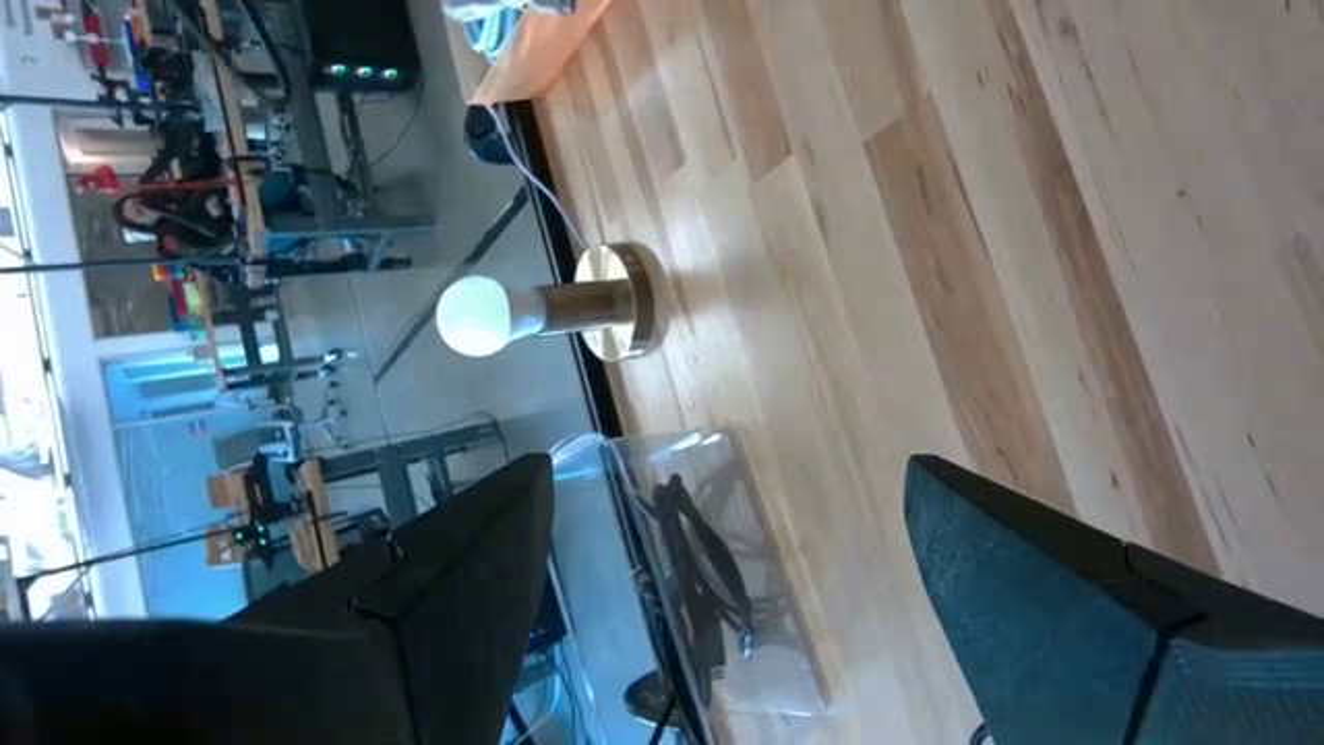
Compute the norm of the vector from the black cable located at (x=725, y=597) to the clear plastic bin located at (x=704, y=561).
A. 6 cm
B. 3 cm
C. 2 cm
B.

